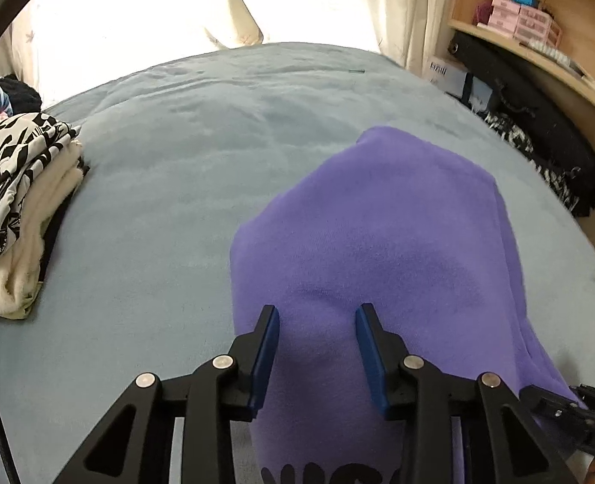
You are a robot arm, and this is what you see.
Depth to pixel 298,324, please. Reply in plain English.
Looks like 0.11 m.

Is the separation between the purple sweatshirt at 379,235 and the camera under 0.07 m?
no

When you look at this photo, can you tell me which of the two, pixel 147,248 or pixel 370,60, is positioned farther away from the camera that took it? Reply in plain English.
Pixel 370,60 is further.

Could you check which is nearer to the camera, pixel 119,111 or the blue-grey bed at 165,214? Reply in plain English.
The blue-grey bed at 165,214 is nearer.

Which is closer to the camera if you compare pixel 358,311 and pixel 384,409? Reply in plain English.
Pixel 384,409 is nearer the lens.

Say the depth of pixel 414,388. Reply in plain English.
Close to 0.06 m.

How long would a straight line from the blue-grey bed at 165,214 to pixel 298,324 be? Reply in plain English.
Somewhere around 0.22 m.

I need the actual distance from the purple sweatshirt at 379,235 to pixel 358,311, not the on-screen one. Reply in plain English.
About 0.04 m.

